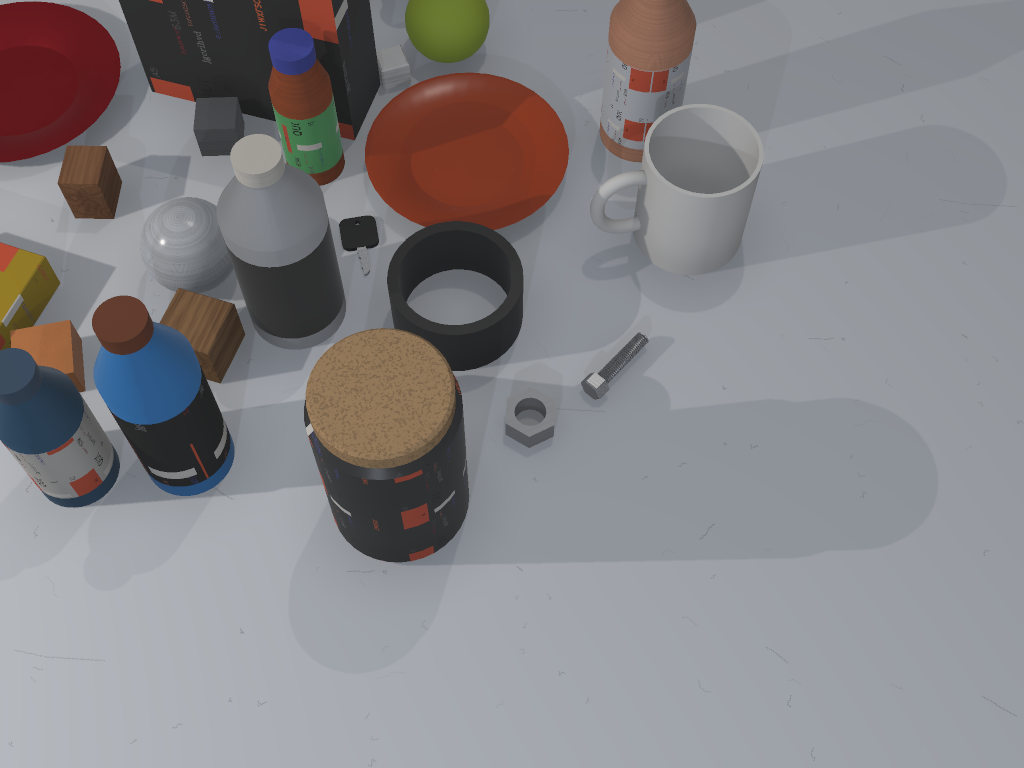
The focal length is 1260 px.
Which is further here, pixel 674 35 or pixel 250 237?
pixel 674 35

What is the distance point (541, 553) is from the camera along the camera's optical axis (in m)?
0.799

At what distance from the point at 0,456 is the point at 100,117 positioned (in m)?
0.289

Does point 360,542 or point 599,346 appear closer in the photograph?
point 360,542

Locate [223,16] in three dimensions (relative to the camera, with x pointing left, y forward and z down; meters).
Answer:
(0.201, 0.880, -0.256)

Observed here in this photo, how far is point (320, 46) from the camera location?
2.876ft

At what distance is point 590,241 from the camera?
915mm

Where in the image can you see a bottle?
(160, 398)

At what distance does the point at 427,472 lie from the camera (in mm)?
691

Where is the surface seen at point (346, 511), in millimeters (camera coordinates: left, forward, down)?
(97, 739, 75)

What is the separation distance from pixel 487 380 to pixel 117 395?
10.01 inches

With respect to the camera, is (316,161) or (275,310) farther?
(316,161)

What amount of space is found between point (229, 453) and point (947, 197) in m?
0.550

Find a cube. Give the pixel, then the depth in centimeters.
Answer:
(218, 125), 92.7 centimeters

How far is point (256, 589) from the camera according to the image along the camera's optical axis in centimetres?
78.8

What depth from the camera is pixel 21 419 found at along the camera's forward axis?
0.722m

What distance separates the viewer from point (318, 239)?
30.95 inches

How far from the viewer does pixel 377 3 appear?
1.028m

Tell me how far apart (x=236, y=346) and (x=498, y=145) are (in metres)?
0.251
